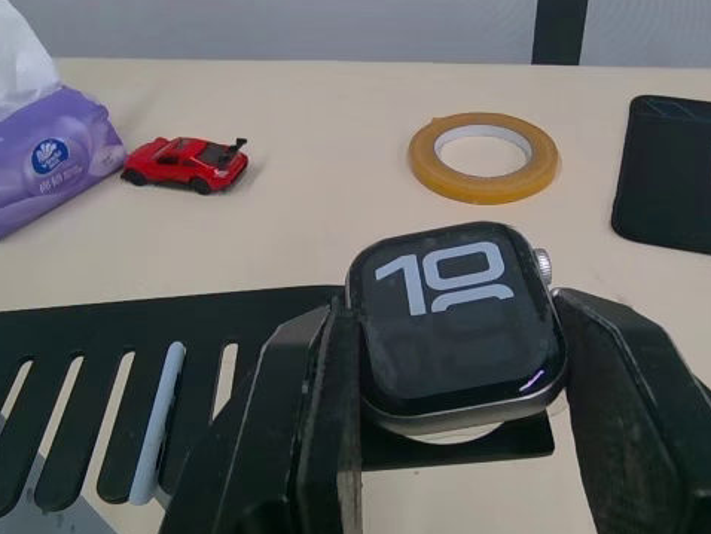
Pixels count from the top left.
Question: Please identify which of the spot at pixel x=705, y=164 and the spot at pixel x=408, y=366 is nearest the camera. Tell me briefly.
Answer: the spot at pixel x=408, y=366

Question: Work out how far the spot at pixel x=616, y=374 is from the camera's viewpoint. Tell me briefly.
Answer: It's 0.072 meters away.

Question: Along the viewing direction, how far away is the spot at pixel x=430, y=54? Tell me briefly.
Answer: It's about 0.702 meters away.

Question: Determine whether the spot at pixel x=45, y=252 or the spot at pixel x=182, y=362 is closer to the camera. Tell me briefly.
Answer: The spot at pixel x=182, y=362 is nearer.

